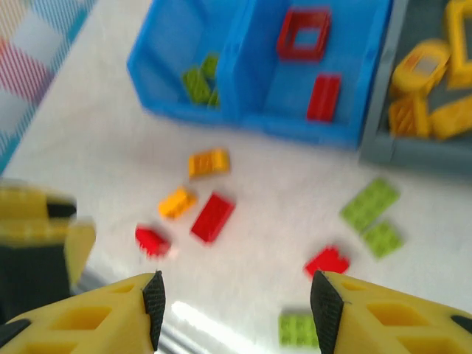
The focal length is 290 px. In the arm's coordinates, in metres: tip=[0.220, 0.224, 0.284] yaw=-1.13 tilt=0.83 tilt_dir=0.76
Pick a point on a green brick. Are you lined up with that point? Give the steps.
Green brick: at (379, 195)
Spot straight below the gripper: (312, 277)
Gap right in the image ≈ 0.083 m
Gap up in the image ≈ 0.088 m
Image right, in the arm's axes = (cos(yaw), sin(yaw)) = (cos(-1.13), sin(-1.13)) = (0.427, -0.904)
Image up, in the arm's axes = (-sin(yaw), cos(yaw)) = (0.904, 0.427)
Move = gap right × image right + gap up × image up = 0.083 × (0.427, -0.904) + 0.088 × (0.904, 0.427) = (0.115, -0.037) m
Target = tip + move = (0.220, 0.224) + (0.115, -0.037) = (0.335, 0.187) m
Length of the move = √(0.115² + (-0.037)²) = 0.121 m
Lined up (within 0.02 m)? 0.121 ≥ 0.02, so no
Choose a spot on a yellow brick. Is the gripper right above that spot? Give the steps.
Yellow brick: at (174, 206)
Spot straight below the gripper: (312, 277)
Gap right in the image ≈ -0.173 m
Gap up in the image ≈ 0.094 m
Image right, in the arm's axes = (cos(yaw), sin(yaw)) = (cos(-1.13), sin(-1.13)) = (0.427, -0.904)
Image up, in the arm's axes = (-sin(yaw), cos(yaw)) = (0.904, 0.427)
Move = gap right × image right + gap up × image up = -0.173 × (0.427, -0.904) + 0.094 × (0.904, 0.427) = (0.011, 0.197) m
Target = tip + move = (0.220, 0.224) + (0.011, 0.197) = (0.231, 0.421) m
Length of the move = √(0.011² + 0.197²) = 0.197 m
Lined up (within 0.02 m)? 0.197 ≥ 0.02, so no
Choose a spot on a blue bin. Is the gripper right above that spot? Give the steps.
Blue bin: at (264, 91)
Spot straight below the gripper: (312, 277)
Gap right in the image ≈ -0.040 m
Gap up in the image ≈ 0.245 m
Image right, in the arm's axes = (cos(yaw), sin(yaw)) = (cos(-1.13), sin(-1.13)) = (0.427, -0.904)
Image up, in the arm's axes = (-sin(yaw), cos(yaw)) = (0.904, 0.427)
Move = gap right × image right + gap up × image up = -0.040 × (0.427, -0.904) + 0.245 × (0.904, 0.427) = (0.204, 0.141) m
Target = tip + move = (0.220, 0.224) + (0.204, 0.141) = (0.424, 0.365) m
Length of the move = √(0.204² + 0.141²) = 0.248 m
Lined up (within 0.02 m)? 0.248 ≥ 0.02, so no
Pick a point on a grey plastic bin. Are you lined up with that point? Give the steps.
Grey plastic bin: at (417, 21)
Spot straight below the gripper: (312, 277)
Gap right in the image ≈ 0.161 m
Gap up in the image ≈ 0.311 m
Image right, in the arm's axes = (cos(yaw), sin(yaw)) = (cos(-1.13), sin(-1.13)) = (0.427, -0.904)
Image up, in the arm's axes = (-sin(yaw), cos(yaw)) = (0.904, 0.427)
Move = gap right × image right + gap up × image up = 0.161 × (0.427, -0.904) + 0.311 × (0.904, 0.427) = (0.350, -0.013) m
Target = tip + move = (0.220, 0.224) + (0.350, -0.013) = (0.570, 0.211) m
Length of the move = √(0.350² + (-0.013)²) = 0.350 m
Lined up (within 0.02 m)? 0.350 ≥ 0.02, so no
